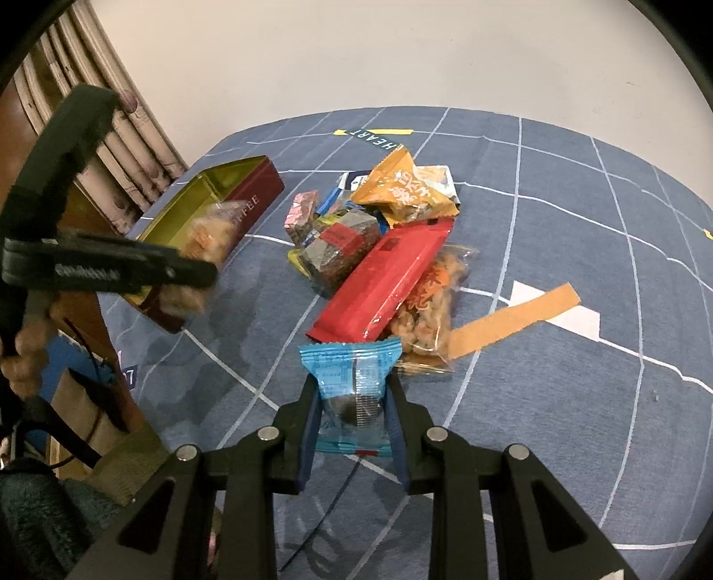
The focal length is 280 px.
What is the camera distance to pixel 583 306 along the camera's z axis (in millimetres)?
140

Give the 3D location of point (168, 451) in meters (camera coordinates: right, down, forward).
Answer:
(-0.148, 0.116, 0.163)

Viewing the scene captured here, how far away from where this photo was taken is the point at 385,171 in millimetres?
212

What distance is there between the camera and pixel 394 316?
0.159 m

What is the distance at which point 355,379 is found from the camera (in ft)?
0.354

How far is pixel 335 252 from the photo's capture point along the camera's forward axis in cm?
17.9

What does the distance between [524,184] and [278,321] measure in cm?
26.6

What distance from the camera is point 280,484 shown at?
0.206 feet

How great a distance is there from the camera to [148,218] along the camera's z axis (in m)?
0.486

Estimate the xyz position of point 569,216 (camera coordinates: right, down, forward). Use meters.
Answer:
(0.199, -0.085, 0.181)

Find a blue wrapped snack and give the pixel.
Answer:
(351,379)

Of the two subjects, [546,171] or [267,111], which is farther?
[267,111]

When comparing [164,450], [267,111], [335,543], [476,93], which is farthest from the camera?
[267,111]

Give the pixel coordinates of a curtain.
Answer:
(111, 147)

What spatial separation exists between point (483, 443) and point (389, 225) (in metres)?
0.173

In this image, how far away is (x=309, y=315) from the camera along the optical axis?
200mm

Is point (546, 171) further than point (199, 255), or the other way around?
point (546, 171)

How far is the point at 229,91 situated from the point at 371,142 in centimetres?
54.1

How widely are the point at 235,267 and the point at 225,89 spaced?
65.6 centimetres
